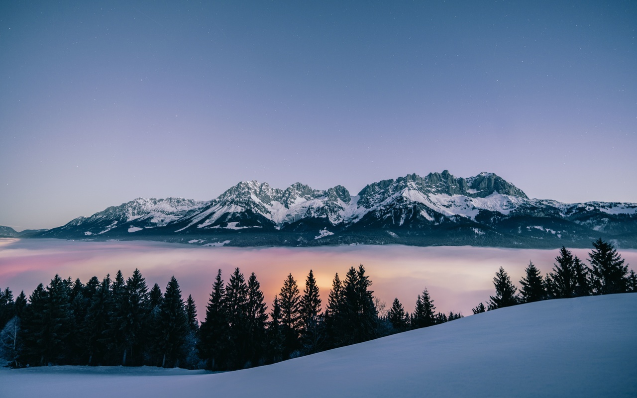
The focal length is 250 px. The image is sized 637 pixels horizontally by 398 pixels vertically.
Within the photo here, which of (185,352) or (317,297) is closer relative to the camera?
(185,352)

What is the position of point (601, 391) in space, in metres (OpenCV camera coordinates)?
(4.68, 3.19, 4.09)

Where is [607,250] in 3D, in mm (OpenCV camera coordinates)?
(52559, 9371, 44969)

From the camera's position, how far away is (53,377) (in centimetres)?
1900

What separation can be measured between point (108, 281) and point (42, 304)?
8.19m

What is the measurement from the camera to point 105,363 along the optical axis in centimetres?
4362

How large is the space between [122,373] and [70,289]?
4147 cm

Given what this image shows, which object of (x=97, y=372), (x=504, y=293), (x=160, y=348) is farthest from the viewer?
(x=504, y=293)

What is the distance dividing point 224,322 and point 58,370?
20365 mm

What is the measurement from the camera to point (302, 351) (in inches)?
1783

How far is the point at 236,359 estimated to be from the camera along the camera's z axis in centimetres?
4062

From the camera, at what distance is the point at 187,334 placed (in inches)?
1821

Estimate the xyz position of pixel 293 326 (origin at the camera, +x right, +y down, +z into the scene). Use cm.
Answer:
(-503, 2605, 5044)

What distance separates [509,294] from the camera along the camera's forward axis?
48.1 meters

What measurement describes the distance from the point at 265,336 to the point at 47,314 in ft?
113

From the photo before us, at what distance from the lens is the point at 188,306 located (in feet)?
224

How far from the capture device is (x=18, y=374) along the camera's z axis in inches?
901

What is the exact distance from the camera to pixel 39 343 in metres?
37.5

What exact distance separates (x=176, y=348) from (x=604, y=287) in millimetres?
71615

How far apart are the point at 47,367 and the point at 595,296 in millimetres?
60172

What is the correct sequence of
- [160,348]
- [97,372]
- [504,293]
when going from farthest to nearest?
[504,293] → [160,348] → [97,372]

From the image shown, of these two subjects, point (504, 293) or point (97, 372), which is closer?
point (97, 372)

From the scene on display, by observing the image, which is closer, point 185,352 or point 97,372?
point 97,372
